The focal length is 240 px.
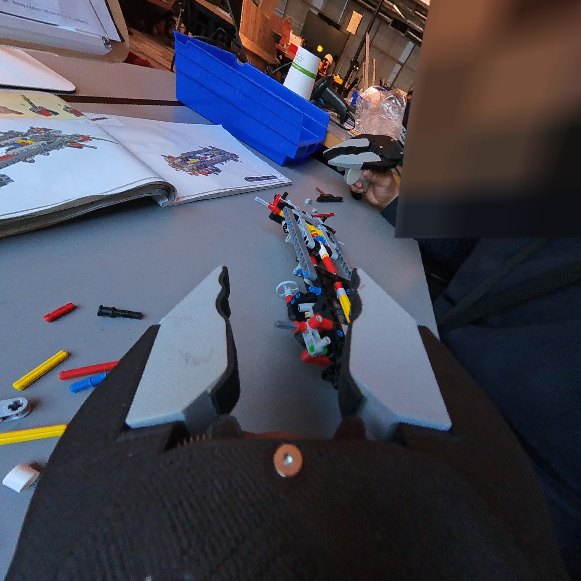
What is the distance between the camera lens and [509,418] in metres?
0.26

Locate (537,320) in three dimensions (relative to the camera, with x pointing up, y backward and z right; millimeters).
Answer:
(-32, -259, 262)

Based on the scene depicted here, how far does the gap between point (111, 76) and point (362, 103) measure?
26.55 inches

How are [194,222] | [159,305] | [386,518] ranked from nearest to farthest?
1. [386,518]
2. [159,305]
3. [194,222]

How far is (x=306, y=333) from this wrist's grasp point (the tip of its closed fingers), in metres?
0.05

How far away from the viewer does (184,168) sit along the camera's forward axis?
322 millimetres

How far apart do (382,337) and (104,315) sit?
170 millimetres

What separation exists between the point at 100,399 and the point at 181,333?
0.03 m

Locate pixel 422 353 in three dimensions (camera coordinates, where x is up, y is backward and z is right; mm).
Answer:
(-20, -78, 42)

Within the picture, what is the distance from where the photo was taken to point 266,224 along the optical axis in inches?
12.87

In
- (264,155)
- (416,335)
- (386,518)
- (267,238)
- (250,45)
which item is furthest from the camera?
(250,45)

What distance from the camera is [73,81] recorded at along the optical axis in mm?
368

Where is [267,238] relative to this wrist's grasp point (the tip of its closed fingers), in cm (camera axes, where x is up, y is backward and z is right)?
(5.1, -15.5, -2.8)

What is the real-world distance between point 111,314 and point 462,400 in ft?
0.62

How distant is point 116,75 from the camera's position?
0.46 metres

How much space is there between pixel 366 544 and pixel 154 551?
0.113 feet

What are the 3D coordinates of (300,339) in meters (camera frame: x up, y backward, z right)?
(-0.034, -0.169, 0.007)

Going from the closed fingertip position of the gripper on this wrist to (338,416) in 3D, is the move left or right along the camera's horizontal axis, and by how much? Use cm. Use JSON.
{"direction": "right", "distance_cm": 3.7}

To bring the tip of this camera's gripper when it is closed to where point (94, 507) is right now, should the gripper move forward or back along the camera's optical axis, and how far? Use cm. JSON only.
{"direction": "back", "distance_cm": 10.6}

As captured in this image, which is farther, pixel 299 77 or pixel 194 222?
pixel 299 77

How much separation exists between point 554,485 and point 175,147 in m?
0.58

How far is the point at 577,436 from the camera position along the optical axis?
214mm

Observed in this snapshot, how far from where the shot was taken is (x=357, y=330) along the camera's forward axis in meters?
0.09

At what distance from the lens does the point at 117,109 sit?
0.37 meters

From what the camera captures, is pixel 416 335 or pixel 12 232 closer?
pixel 416 335

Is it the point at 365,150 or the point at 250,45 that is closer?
the point at 365,150

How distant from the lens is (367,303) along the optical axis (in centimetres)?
10.1
